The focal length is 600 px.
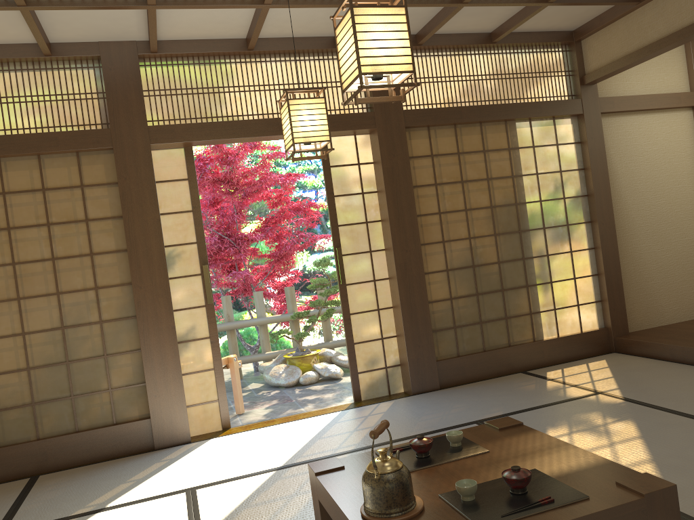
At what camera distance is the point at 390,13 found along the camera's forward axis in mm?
2185

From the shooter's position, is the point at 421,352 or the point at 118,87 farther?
the point at 421,352

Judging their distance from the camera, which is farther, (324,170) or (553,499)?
(324,170)

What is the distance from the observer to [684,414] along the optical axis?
11.8 ft

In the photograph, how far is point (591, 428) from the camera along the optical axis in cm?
358

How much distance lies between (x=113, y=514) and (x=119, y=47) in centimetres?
316

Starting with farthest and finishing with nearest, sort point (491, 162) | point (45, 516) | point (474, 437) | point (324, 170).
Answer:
point (491, 162) > point (324, 170) > point (45, 516) > point (474, 437)

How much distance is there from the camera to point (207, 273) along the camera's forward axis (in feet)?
15.3

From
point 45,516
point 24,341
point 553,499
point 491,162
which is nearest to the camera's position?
point 553,499

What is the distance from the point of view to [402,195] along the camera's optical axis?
499cm

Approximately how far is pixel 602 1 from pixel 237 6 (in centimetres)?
283

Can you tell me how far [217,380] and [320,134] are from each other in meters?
2.32

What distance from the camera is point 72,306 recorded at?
4.33m

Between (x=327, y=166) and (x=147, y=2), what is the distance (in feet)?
6.21

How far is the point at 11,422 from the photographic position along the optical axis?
4194 millimetres

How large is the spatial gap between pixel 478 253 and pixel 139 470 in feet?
10.5

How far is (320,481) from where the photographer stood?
241cm

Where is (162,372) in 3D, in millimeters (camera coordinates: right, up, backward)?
(-1354, -827, -4407)

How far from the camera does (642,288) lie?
18.9 feet

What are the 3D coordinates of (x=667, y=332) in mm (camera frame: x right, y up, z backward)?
(2924, -659, -5489)

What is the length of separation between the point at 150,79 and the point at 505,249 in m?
3.28

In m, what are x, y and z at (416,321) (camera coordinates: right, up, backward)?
(0.58, -0.52, -5.00)

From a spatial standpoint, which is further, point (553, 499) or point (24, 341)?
point (24, 341)
